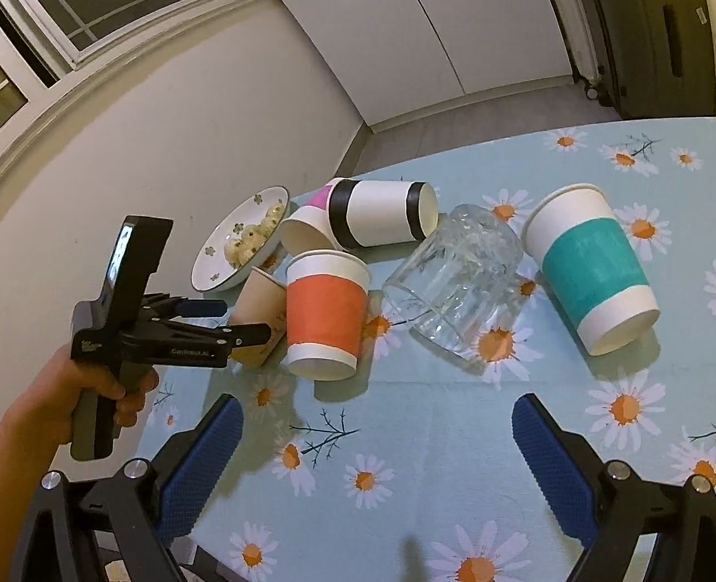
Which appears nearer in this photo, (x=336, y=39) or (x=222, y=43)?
(x=222, y=43)

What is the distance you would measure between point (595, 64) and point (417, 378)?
1287 mm

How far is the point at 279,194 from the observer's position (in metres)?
0.519

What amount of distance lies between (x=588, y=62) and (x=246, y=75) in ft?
4.093

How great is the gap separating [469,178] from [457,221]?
15.6cm

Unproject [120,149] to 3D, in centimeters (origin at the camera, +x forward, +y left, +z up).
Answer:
(62.4, 57.0, 34.3)

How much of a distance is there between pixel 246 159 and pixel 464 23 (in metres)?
1.007

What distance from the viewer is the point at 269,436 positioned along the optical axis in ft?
0.941

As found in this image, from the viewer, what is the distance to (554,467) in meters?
0.073

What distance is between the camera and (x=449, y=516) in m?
0.175

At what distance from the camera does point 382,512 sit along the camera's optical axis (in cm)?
19.7

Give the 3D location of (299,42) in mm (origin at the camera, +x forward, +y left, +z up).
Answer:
(1213, 272, 1103)

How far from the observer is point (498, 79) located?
1185mm

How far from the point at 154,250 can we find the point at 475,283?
0.227 meters

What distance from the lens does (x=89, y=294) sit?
0.560 m

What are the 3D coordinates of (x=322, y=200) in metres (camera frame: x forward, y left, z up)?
(0.356, 0.038, 0.096)

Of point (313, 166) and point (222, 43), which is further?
point (313, 166)

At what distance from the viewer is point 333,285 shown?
27.6 cm

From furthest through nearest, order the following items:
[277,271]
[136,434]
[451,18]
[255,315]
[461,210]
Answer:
[451,18] → [136,434] → [277,271] → [255,315] → [461,210]

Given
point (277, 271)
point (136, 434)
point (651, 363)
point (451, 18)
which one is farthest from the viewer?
point (451, 18)

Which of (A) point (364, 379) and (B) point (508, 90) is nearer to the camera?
(A) point (364, 379)

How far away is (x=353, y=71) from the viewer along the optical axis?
133.7 centimetres

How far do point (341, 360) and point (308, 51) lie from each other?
60.16 inches
